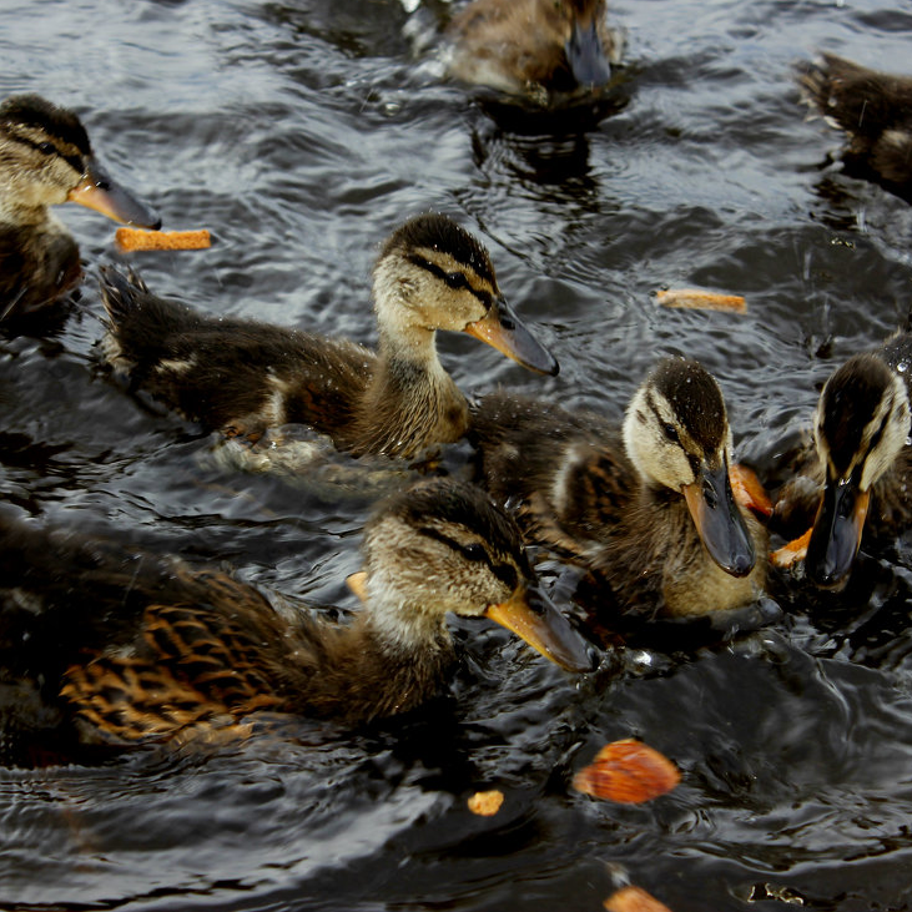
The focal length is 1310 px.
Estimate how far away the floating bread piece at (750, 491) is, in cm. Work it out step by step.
Opposite edges: (732, 463), (764, 519)
True size ≈ 22.5 cm
Size in pixels = √((764 − 732)² + (519 − 463)²) = 64 px
Distance from the camera = focal length × true size / size in pixels = 1310 × 22.5 / 64 = 460.5 cm
